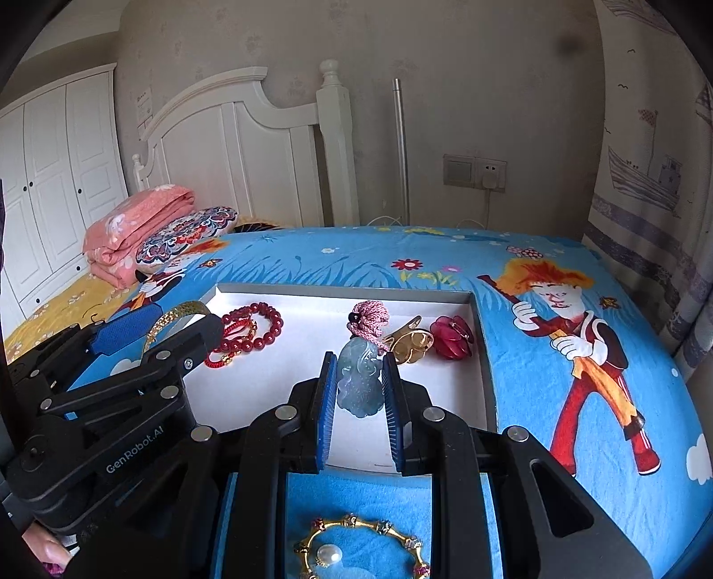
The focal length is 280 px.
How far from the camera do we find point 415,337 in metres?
0.22

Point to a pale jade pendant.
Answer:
[360,383]

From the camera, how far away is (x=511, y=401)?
0.18 metres

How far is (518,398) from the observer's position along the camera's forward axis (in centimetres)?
17.9

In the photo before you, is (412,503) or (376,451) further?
(376,451)

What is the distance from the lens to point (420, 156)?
0.69 metres

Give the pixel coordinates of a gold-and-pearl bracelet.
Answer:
(361, 550)

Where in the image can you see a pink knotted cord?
(370, 317)

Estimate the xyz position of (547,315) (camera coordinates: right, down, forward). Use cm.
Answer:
(20.7, 2.2, 24.9)

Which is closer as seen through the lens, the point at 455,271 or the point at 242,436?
the point at 242,436

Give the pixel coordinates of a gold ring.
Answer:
[410, 344]

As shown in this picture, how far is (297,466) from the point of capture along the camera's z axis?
61 mm

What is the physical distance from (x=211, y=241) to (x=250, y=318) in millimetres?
345

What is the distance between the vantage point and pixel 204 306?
0.16 m

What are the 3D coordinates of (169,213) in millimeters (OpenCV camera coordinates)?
(-838, -360, 973)

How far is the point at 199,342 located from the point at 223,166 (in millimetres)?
1080

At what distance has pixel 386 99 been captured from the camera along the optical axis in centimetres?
63.0

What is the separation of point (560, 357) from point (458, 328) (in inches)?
4.37

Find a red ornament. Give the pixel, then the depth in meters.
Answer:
(452, 342), 0.205 meters

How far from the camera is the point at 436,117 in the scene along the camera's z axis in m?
0.61

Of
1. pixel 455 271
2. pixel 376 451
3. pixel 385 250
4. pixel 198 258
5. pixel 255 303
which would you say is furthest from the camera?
pixel 198 258

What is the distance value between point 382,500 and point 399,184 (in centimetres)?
78.0
